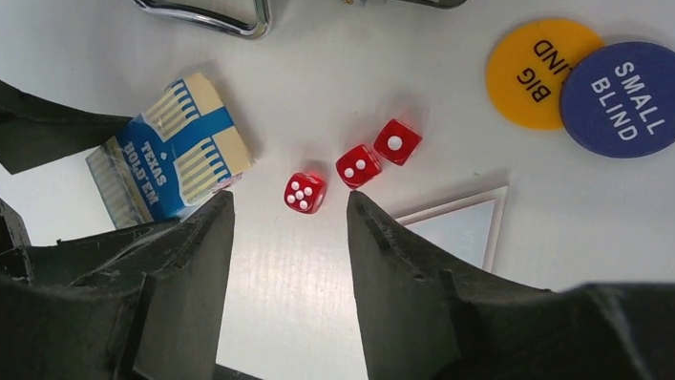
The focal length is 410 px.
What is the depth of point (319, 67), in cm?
22.4
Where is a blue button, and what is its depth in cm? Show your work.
Pixel: (629, 88)
Edge pixels: (628, 42), (628, 158)
Size in pixels = 158 - 42 = 116 px
Physical size ≈ 4.7 cm
Distance from the camera = focal length * physical size / size in pixels = 410 * 4.7 / 116 = 16.6 cm
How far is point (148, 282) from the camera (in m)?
0.069
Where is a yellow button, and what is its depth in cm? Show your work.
Pixel: (534, 59)
Edge pixels: (511, 120), (562, 19)
Size in pixels = sqrt((562 - 511)^2 + (120 - 19)^2) = 113 px
Physical size ≈ 4.8 cm
Distance from the camera = focal length * physical size / size in pixels = 410 * 4.8 / 113 = 17.4 cm
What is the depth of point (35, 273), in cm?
16.2
